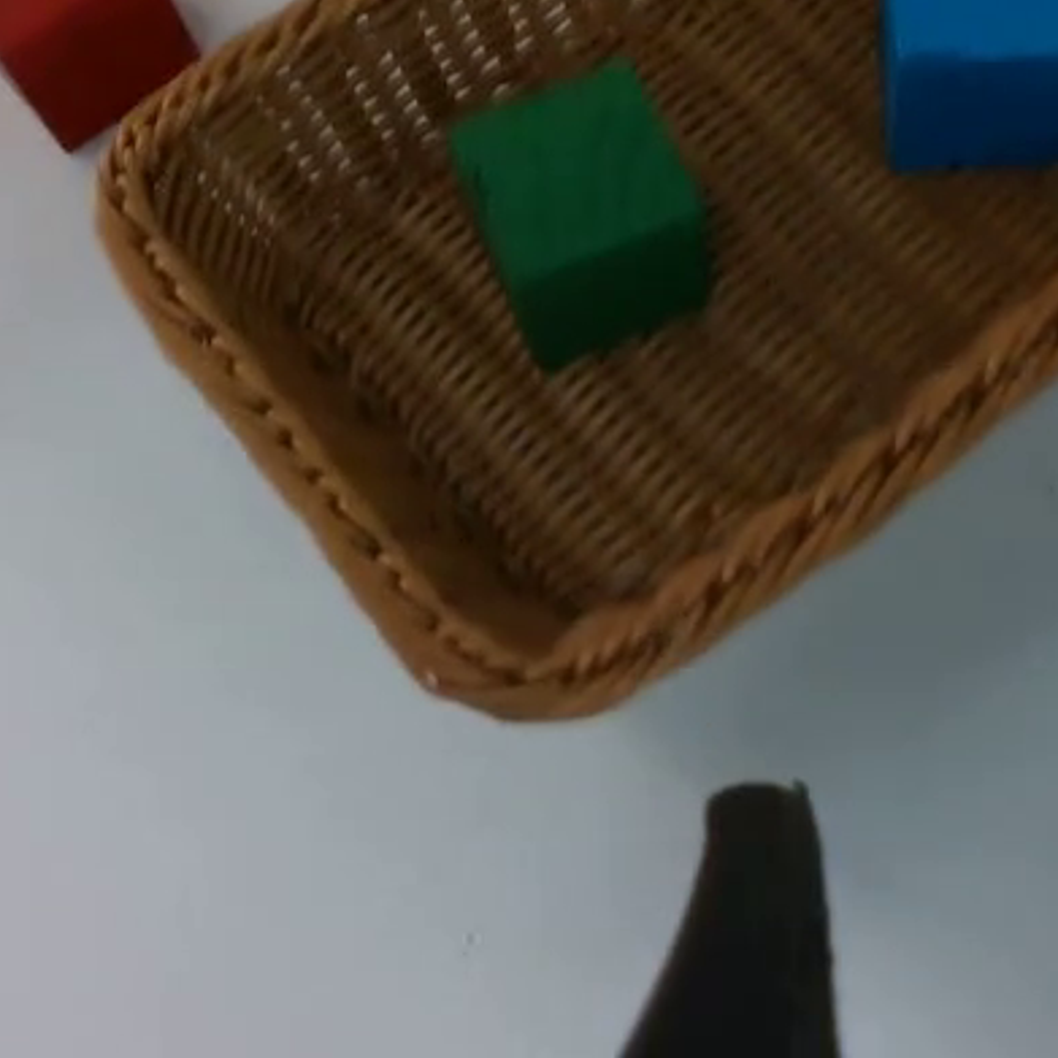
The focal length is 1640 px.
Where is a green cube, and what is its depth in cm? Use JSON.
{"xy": [585, 198], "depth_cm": 38.8}
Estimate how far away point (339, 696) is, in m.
0.412
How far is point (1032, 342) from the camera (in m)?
0.365
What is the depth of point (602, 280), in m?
0.395
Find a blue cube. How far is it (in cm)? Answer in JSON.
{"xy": [994, 14], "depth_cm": 40.0}
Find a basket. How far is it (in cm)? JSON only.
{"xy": [547, 537], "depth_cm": 41.2}
